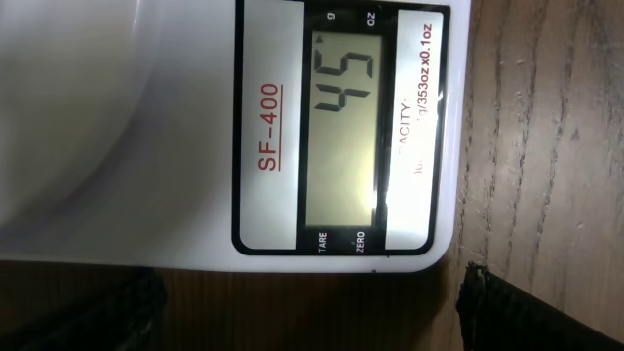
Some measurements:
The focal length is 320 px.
**Question:** Can you estimate how long the display is (metres)? Round it. Answer in a sentence.
**Answer:** At full length, the display measures close to 0.05 m.

**Question:** The display: how wide (metres)? Round it. Answer in a sentence.
**Answer:** Side to side, the width of the display is about 0.02 m.

**Question:** how far between the scale at (176, 117) and the display at (343, 128)
Use metres. Round it. Answer in a sentence.
**Answer:** Taking depth into account, the scale and the display are 0.05 m apart.

